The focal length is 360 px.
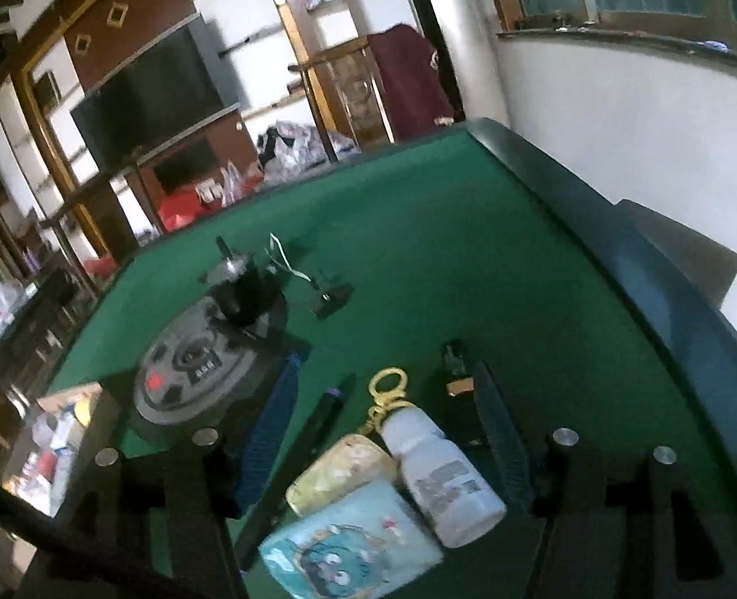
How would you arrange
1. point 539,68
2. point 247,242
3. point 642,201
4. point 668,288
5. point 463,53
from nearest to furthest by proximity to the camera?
point 668,288 < point 247,242 < point 642,201 < point 539,68 < point 463,53

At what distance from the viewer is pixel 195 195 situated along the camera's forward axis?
2.165m

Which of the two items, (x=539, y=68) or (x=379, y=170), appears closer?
(x=379, y=170)

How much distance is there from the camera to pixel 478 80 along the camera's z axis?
1.487m

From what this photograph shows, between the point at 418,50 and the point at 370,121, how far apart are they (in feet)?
0.997

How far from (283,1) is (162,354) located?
1996mm

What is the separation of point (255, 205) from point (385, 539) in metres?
0.618

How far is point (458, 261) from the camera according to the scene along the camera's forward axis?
0.316 m

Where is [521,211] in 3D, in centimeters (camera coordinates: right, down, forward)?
(15.9, -9.0, 34.2)

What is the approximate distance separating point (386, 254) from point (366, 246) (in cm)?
3.6

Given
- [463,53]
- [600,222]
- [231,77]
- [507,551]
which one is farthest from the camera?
[231,77]

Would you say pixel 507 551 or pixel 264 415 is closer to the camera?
pixel 264 415

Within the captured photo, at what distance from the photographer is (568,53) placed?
979mm

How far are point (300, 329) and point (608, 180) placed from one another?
1323 millimetres

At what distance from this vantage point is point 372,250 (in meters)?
0.381

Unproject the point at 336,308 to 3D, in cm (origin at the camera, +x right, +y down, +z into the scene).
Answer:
(-2.8, 0.8, 32.4)

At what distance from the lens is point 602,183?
114.2 cm

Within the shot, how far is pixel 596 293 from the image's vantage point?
0.231 meters

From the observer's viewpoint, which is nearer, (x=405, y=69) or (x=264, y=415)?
(x=264, y=415)

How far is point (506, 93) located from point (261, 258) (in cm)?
179.7

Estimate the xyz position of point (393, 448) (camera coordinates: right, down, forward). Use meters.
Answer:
(0.013, 0.080, 0.182)

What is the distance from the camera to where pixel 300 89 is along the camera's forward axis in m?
1.811

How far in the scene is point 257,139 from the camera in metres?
2.000
